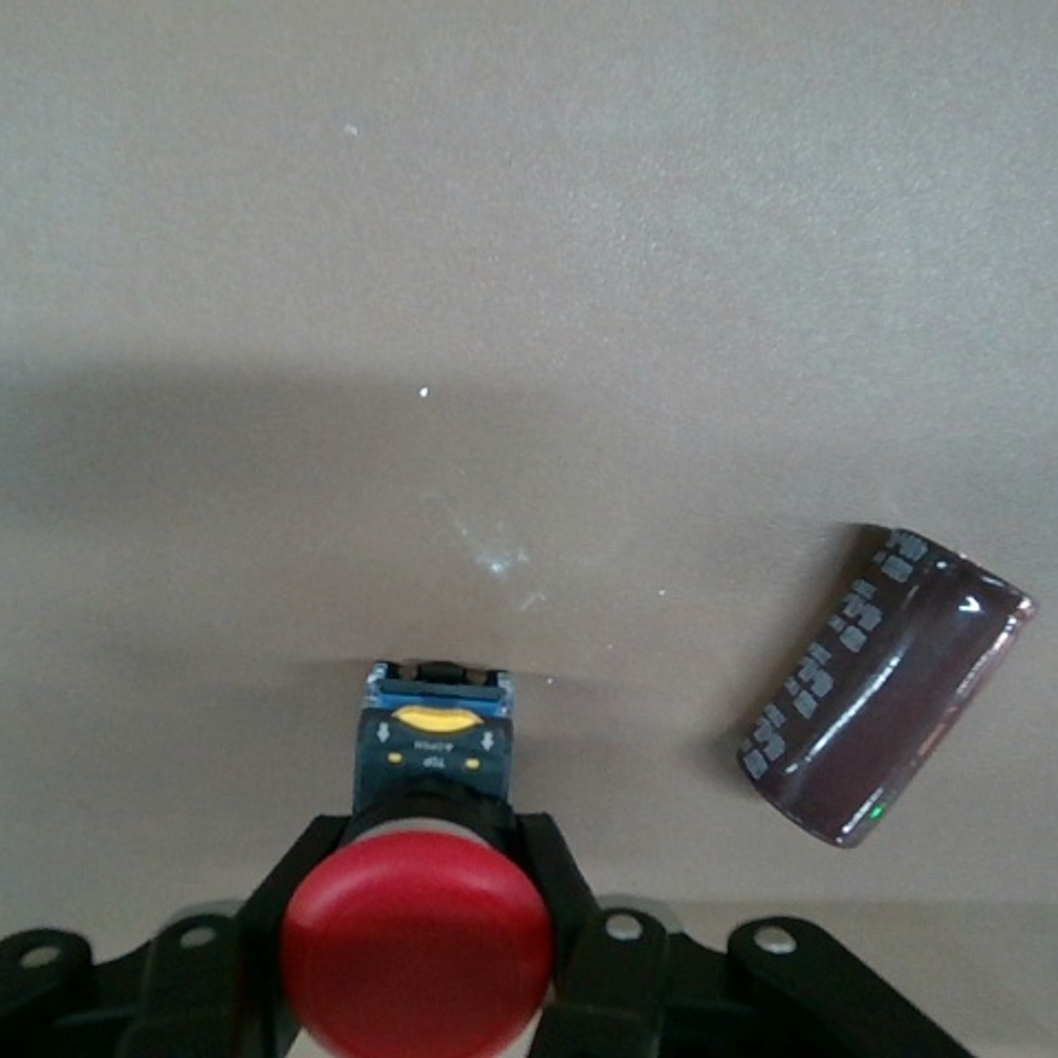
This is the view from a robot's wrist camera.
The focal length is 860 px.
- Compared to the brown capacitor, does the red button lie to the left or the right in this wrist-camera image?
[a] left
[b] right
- [a]
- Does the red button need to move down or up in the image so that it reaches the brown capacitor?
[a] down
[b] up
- [b]
